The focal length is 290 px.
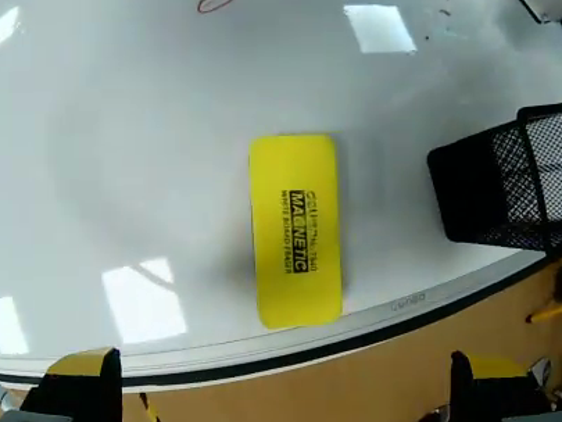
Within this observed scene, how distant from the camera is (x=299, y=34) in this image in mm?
193

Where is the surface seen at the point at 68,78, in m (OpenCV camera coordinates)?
(-0.176, -0.113, 0.177)

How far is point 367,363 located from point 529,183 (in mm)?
1072

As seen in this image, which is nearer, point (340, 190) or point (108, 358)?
point (108, 358)

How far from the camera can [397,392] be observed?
38.63 inches

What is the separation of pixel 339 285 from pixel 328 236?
2.9cm

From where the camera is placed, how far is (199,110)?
18.5 centimetres

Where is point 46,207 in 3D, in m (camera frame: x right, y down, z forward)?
(-0.181, -0.006, 0.173)

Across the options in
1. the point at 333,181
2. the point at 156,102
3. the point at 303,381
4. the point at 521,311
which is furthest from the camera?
the point at 521,311

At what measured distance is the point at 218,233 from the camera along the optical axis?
0.601 feet

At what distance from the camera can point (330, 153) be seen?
16.4cm

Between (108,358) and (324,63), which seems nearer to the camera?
(108,358)

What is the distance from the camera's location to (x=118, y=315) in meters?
0.175

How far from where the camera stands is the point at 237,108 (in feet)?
0.615

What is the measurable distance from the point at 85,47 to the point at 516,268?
431mm

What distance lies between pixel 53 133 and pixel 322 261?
224 millimetres

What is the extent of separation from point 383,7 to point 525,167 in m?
0.186

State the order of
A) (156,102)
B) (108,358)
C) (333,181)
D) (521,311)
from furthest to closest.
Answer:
1. (521,311)
2. (156,102)
3. (333,181)
4. (108,358)

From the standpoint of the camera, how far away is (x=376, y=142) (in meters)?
0.194

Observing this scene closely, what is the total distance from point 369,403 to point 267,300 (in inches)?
45.46

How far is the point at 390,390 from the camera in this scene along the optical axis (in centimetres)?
97.9

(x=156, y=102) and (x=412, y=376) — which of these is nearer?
(x=156, y=102)

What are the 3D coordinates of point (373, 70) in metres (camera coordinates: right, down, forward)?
(0.070, -0.108, 0.197)
